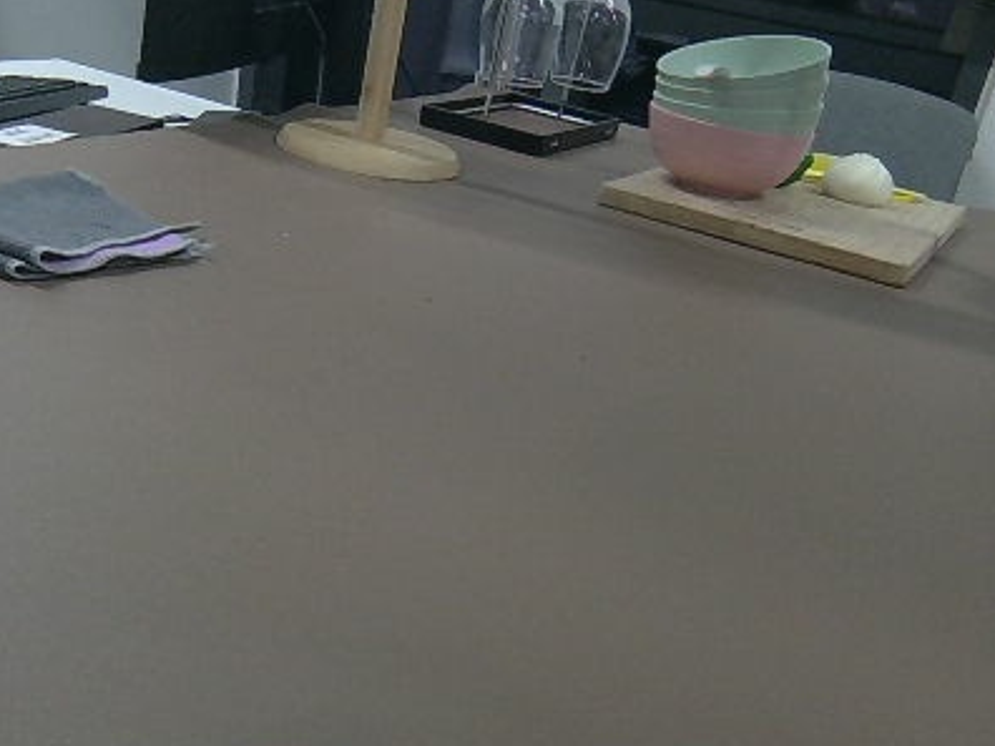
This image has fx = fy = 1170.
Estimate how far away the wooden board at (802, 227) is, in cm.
89.7
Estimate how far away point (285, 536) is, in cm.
38.6
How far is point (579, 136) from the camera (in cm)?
114.4
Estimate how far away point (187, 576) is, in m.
0.35
